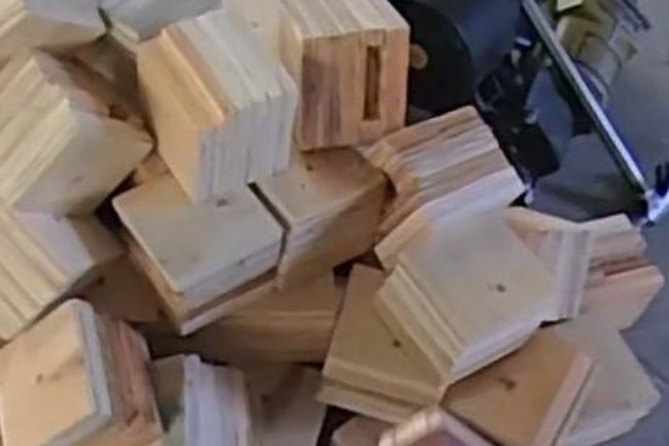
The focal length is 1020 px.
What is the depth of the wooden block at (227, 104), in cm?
75.8
